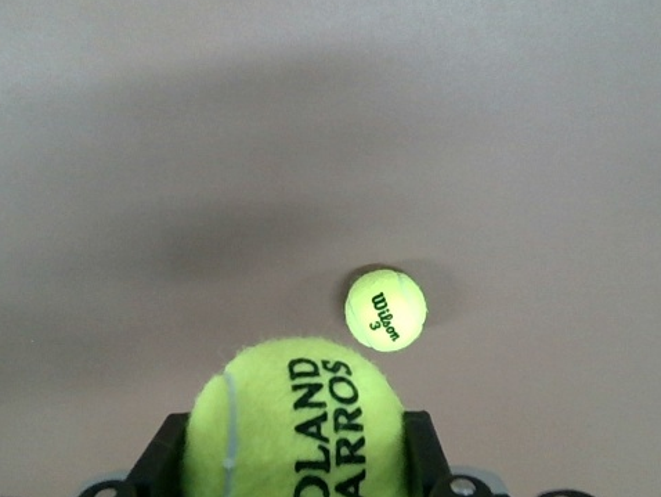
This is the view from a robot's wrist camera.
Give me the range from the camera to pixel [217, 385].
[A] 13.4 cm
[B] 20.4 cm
[A]
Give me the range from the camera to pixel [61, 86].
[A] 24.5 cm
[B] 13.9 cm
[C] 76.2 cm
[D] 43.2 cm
[D]
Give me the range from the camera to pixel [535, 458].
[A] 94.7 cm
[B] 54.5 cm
[B]
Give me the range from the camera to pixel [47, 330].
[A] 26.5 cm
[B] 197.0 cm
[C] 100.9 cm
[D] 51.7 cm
[D]
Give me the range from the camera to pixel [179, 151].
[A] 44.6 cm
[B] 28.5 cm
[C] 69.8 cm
[A]
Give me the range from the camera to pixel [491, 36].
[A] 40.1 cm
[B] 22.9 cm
[A]
